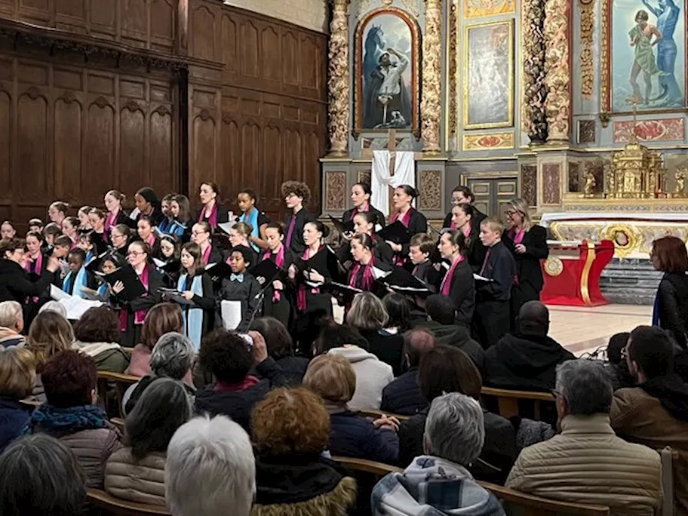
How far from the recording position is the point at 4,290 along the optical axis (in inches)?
338

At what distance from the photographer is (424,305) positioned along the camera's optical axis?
7.64m

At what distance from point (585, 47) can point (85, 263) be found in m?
12.2

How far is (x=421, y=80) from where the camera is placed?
19209 millimetres

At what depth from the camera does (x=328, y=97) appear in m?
19.6

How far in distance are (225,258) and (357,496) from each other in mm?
5827

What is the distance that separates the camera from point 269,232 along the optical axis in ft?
29.0

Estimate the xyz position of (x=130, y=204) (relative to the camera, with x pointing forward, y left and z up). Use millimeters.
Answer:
(15095, 3463, 861)

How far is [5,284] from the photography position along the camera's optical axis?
8566 mm

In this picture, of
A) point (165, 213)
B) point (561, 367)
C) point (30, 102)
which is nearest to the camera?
point (561, 367)

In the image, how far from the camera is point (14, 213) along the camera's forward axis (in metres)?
13.5

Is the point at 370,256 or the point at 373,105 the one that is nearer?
the point at 370,256

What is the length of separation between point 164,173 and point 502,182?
689 centimetres

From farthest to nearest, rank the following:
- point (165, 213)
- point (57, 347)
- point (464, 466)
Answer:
point (165, 213) → point (57, 347) → point (464, 466)

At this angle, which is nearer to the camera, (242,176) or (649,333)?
(649,333)

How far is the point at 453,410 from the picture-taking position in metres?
2.97

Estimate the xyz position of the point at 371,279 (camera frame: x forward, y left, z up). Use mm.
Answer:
(8177, -239, -187)

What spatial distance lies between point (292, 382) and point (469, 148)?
595 inches

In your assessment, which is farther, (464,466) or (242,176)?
(242,176)

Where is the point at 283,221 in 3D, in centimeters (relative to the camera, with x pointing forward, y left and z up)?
(1799, 117, 70)

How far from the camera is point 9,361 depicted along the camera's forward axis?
395 cm

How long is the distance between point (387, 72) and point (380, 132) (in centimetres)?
124

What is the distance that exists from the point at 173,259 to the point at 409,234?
7.67 feet
